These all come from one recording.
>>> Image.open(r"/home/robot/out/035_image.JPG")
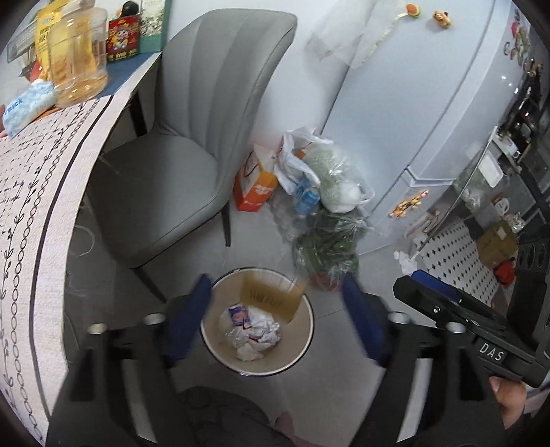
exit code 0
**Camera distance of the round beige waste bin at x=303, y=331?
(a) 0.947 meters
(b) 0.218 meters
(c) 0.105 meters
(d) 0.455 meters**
(d) 0.455 meters

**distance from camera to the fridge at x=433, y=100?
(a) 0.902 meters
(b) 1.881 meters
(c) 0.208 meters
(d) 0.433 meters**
(d) 0.433 meters

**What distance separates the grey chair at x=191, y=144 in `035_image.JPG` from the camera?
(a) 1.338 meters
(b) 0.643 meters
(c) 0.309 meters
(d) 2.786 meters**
(b) 0.643 meters

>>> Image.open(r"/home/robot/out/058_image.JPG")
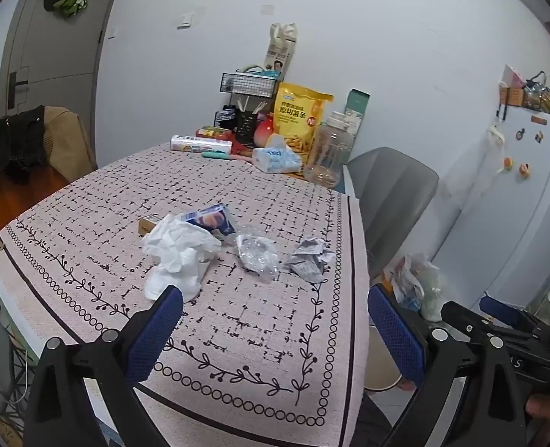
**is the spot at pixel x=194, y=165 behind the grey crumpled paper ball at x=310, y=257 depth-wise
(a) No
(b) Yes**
(b) Yes

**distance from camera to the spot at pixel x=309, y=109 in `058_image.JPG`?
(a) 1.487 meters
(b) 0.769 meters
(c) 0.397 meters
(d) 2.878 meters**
(b) 0.769 meters

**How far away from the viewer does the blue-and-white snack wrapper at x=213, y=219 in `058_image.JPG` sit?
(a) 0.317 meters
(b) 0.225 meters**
(a) 0.317 meters

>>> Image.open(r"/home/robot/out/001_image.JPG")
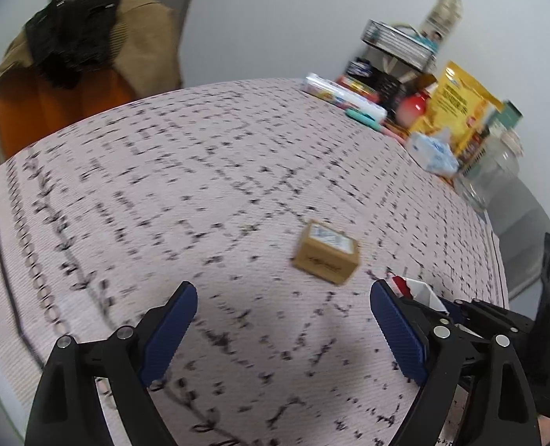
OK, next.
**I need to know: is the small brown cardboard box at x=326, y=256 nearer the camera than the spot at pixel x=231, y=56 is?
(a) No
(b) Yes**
(b) Yes

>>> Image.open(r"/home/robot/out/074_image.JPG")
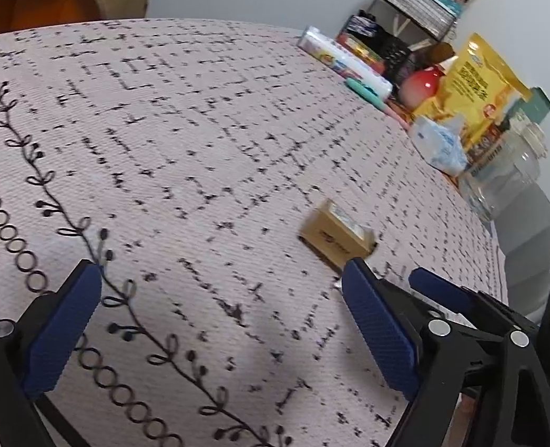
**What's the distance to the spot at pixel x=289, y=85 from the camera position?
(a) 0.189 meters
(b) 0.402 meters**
(b) 0.402 meters

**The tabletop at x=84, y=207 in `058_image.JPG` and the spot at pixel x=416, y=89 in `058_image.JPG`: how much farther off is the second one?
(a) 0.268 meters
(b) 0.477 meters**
(b) 0.477 meters

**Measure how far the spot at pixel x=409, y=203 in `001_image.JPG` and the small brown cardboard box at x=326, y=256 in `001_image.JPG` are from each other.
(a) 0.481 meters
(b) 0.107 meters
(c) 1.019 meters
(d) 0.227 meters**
(d) 0.227 meters

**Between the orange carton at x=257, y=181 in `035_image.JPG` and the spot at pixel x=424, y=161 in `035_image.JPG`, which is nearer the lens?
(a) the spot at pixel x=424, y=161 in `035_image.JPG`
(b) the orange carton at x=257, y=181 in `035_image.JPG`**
(a) the spot at pixel x=424, y=161 in `035_image.JPG`

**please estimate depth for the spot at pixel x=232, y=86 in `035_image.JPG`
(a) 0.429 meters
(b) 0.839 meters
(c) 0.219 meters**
(a) 0.429 meters

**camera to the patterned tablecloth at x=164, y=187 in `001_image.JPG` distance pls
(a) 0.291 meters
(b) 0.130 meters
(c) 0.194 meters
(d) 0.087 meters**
(c) 0.194 meters

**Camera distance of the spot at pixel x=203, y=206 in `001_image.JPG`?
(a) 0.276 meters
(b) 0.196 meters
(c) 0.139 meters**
(b) 0.196 meters

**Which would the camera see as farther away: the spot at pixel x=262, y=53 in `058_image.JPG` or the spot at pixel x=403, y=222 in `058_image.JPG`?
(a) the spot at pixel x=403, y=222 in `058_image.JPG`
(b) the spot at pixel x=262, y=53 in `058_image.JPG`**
(b) the spot at pixel x=262, y=53 in `058_image.JPG`

